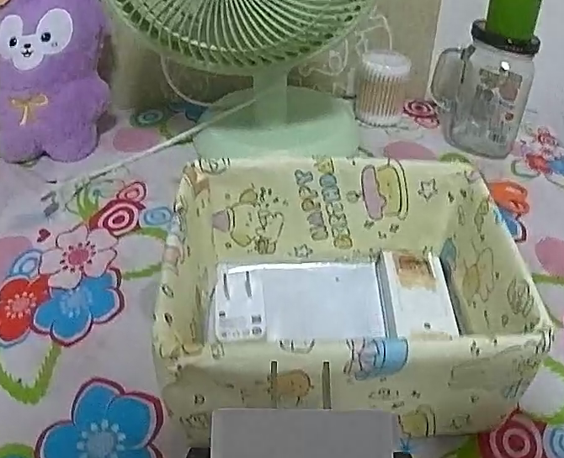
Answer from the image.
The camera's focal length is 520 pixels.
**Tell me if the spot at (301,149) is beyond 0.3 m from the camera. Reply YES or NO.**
YES

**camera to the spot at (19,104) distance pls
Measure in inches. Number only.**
19.0

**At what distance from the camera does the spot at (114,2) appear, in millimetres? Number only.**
375

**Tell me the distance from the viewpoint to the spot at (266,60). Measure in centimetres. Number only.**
41.1

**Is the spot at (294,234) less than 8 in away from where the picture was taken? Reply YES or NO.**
NO

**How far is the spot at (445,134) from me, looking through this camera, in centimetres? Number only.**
56.1

